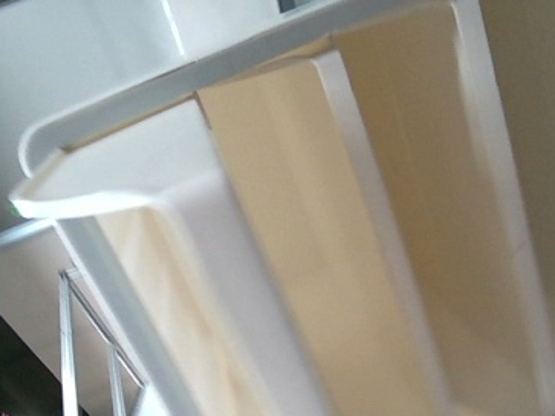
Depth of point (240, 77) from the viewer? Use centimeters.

The depth is 26.4cm.

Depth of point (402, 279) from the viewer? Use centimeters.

30.0cm from the camera.

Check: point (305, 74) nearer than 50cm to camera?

yes

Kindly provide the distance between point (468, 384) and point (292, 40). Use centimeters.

Somewhere around 24.3cm.

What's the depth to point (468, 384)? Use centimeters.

Looks like 36.7cm.

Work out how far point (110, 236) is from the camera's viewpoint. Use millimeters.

Point (110, 236) sits about 272mm away.

